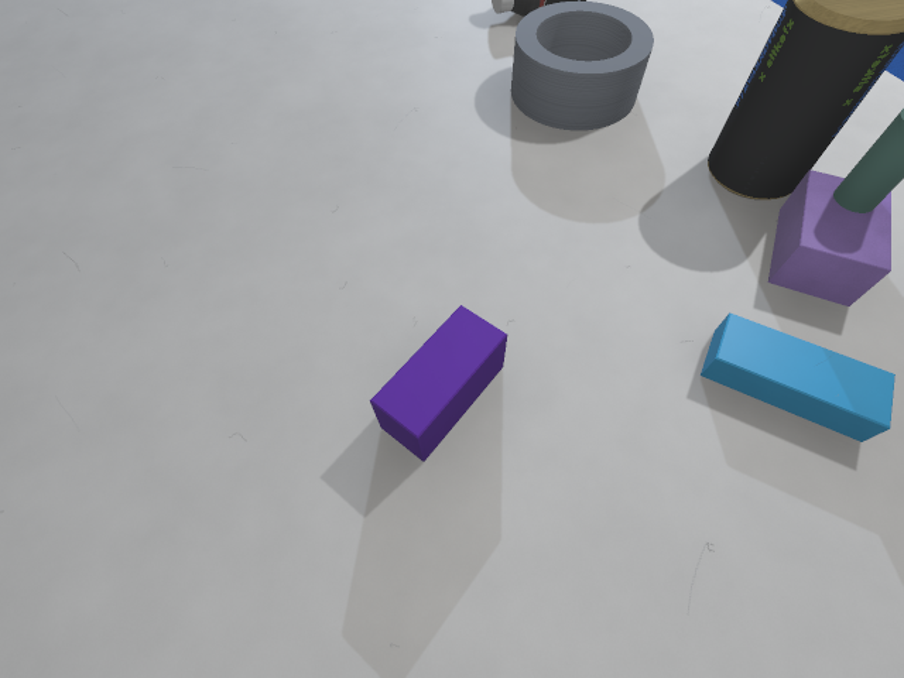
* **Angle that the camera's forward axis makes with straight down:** 31 deg
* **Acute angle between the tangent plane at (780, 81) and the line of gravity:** 0 deg
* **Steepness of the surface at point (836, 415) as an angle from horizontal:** 89 deg
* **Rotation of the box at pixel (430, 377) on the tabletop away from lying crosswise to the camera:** 51 deg
